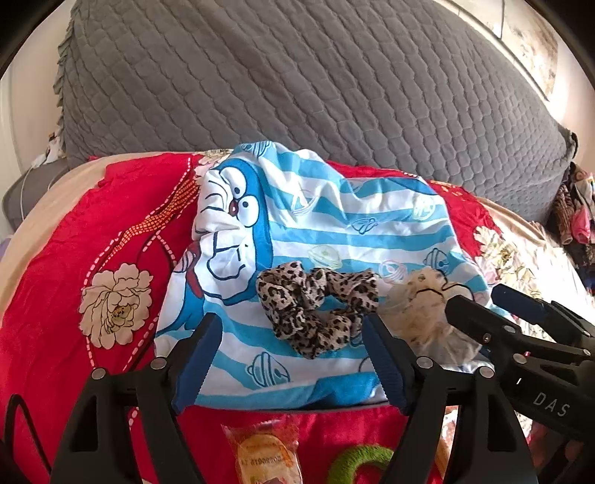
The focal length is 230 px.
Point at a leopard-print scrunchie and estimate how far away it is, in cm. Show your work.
Pixel: (290, 293)
Edge pixels: (270, 321), (376, 282)
Span in pixels = sqrt((376 - 270)^2 + (321 - 282)^2) = 113 px
Physical span ≈ 8.6 cm
Distance from the camera = focal length * physical span / span in pixels = 230 * 8.6 / 113 = 17.5 cm
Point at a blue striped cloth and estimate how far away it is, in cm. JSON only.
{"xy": [273, 205], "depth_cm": 24.7}
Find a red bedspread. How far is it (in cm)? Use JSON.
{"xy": [137, 217], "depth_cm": 23.4}
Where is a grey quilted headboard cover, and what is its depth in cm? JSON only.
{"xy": [375, 83], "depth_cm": 36.6}
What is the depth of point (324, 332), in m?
0.158
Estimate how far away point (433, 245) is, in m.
0.256
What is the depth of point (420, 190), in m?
0.237
